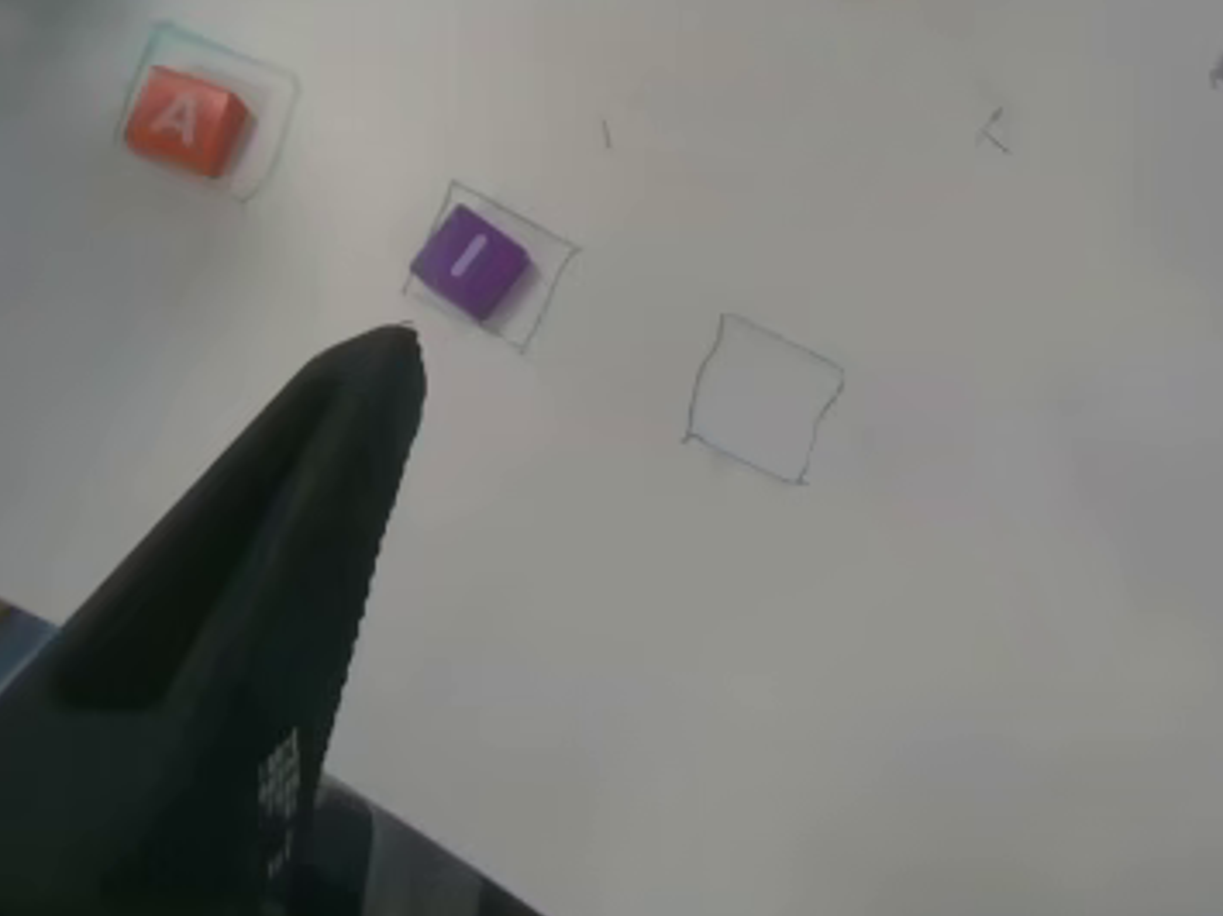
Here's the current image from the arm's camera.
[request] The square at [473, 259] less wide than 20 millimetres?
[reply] No
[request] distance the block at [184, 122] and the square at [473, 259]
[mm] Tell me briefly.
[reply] Best guess: 112 millimetres.
